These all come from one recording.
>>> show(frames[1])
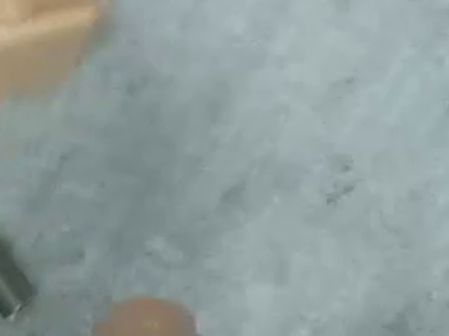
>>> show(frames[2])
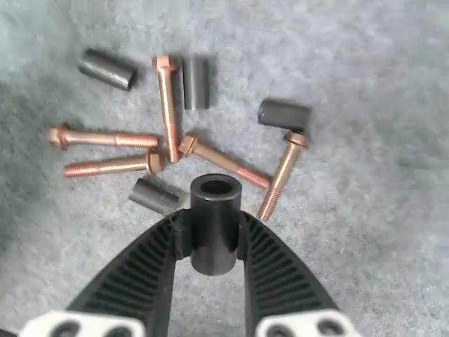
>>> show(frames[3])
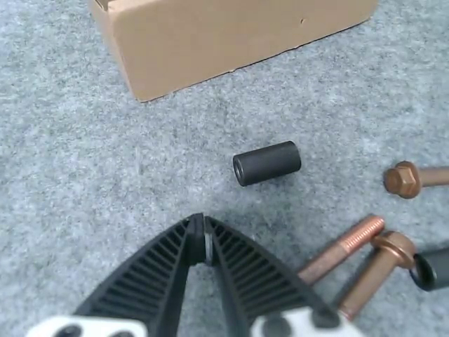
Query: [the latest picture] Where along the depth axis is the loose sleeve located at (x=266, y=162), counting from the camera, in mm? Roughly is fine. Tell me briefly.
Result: That's 169 millimetres.
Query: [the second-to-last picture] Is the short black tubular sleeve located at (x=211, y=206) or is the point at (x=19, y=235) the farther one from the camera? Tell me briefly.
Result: Probably the point at (x=19, y=235).
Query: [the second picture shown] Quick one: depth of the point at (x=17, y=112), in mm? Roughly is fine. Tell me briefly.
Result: Roughly 231 millimetres from the viewpoint.
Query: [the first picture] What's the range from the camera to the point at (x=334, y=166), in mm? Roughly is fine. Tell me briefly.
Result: The camera is 407 millimetres from the point at (x=334, y=166).
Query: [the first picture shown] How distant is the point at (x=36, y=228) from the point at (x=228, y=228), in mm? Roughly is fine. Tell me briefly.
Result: It's about 94 millimetres.
